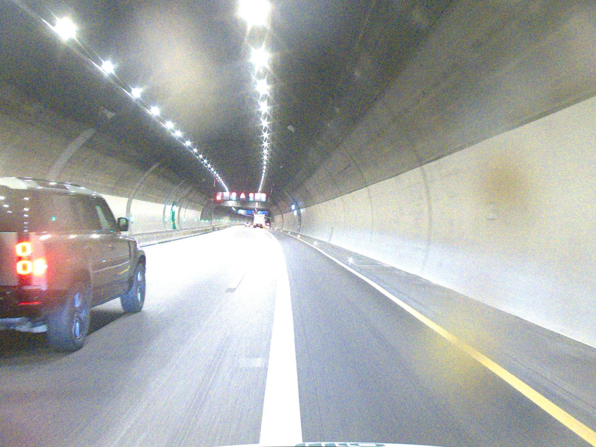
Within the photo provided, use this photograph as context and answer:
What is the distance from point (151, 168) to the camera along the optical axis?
52544 millimetres

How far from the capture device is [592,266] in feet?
26.1

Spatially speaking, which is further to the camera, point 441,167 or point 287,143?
point 287,143

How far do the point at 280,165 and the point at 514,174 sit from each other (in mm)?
43903

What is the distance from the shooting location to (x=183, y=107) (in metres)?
36.7

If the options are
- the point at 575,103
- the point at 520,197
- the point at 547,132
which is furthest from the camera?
the point at 520,197

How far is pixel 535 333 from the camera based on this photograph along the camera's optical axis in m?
7.85

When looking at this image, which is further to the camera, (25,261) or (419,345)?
(419,345)

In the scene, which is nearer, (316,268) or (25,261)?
(25,261)

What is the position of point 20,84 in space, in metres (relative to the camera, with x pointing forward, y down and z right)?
(22.81, -4.99, -10.46)

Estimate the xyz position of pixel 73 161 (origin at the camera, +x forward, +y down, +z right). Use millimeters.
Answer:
(34365, -3392, -12742)

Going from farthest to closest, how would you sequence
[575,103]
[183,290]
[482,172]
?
[183,290] > [482,172] > [575,103]

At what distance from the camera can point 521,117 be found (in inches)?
381

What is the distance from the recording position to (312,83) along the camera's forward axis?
22116mm

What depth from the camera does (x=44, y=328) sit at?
5.97m

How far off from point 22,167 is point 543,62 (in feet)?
86.1

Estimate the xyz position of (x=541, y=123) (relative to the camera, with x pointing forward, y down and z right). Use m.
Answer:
(9.03, -1.44, 3.68)

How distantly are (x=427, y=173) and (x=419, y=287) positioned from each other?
423 centimetres

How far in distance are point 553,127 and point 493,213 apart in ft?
10.4

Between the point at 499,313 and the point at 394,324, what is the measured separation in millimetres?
1968

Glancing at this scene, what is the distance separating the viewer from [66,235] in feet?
22.4

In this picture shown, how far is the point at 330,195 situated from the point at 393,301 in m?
31.1

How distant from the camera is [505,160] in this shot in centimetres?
1078
